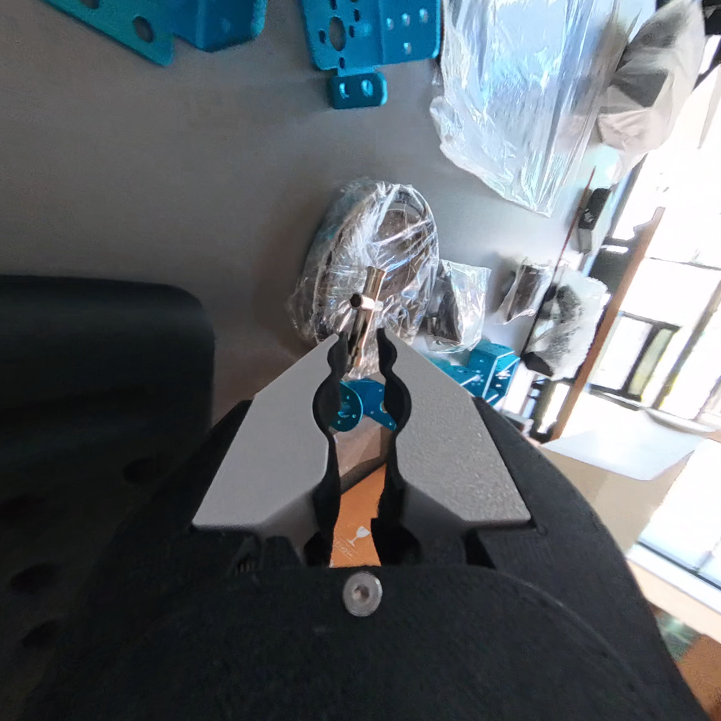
Weighing the silver cross-shaped wrench @ (x=367, y=299) against the grey table @ (x=100, y=181) for camera distance, the nearer is the grey table.
The spot at (x=320, y=103) appears at a camera distance of 0.12 m.
In camera coordinates, the spot at (x=161, y=555) has a depth of 0.06 m.
Relative to the camera, the spot at (x=5, y=611) sits at a depth of 0.08 m.
